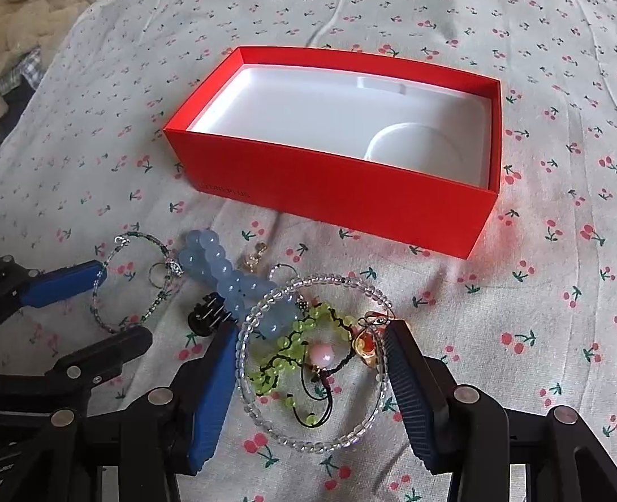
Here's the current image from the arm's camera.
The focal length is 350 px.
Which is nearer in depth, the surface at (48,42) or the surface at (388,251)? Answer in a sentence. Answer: The surface at (388,251) is nearer the lens.
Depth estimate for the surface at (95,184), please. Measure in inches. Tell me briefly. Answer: 9.6 inches from the camera.
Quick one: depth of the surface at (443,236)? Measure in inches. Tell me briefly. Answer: Approximately 6.5 inches.
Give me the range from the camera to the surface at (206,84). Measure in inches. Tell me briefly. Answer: 7.7 inches or so.
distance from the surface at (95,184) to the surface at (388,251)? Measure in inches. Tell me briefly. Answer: Approximately 9.2 inches.
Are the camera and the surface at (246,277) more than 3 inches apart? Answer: yes
